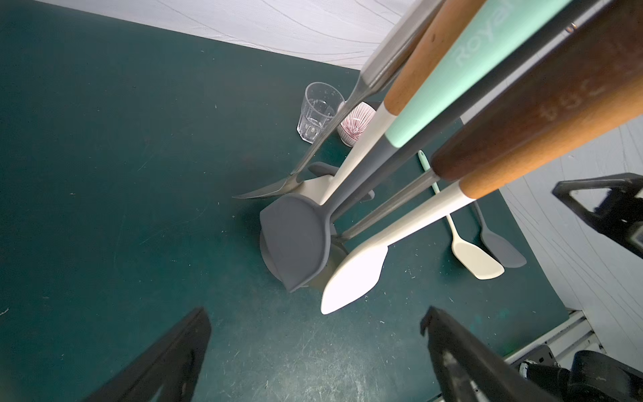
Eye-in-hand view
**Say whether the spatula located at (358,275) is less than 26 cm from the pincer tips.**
Yep

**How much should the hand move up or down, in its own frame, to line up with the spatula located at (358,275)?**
Move the gripper 9.7 cm down.

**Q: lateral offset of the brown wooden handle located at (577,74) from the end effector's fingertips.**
Around 7.6 cm to the right.

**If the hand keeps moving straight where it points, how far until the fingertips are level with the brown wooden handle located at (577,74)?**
Approx. 1.1 cm.

